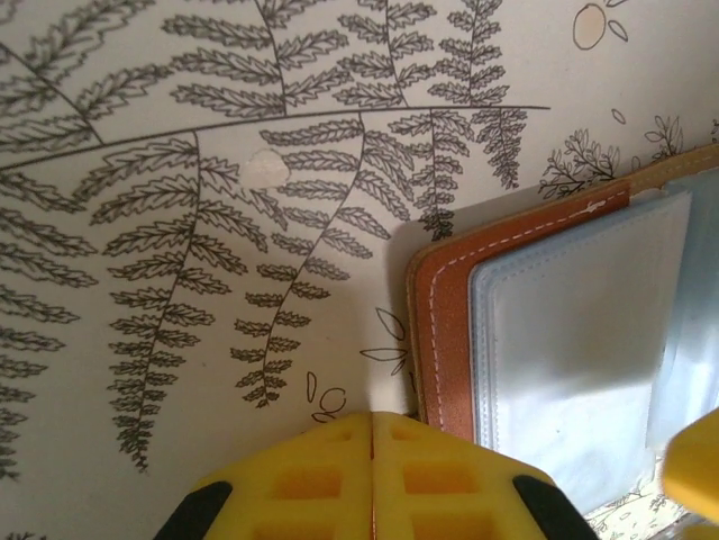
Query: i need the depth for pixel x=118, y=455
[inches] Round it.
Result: approx. 3in
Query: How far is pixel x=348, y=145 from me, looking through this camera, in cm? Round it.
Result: approx. 7cm
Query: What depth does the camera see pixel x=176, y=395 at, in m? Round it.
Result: approx. 0.07m
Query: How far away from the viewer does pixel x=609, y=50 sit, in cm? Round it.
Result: approx. 9cm
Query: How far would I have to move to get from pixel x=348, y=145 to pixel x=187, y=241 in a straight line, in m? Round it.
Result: approx. 0.03m
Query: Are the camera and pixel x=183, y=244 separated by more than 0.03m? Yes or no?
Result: yes
